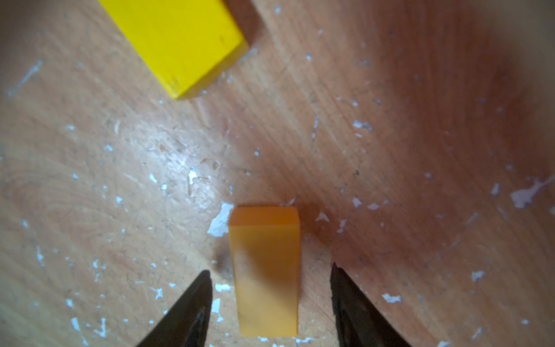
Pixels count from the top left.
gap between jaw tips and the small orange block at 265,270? That's about 1.7cm.
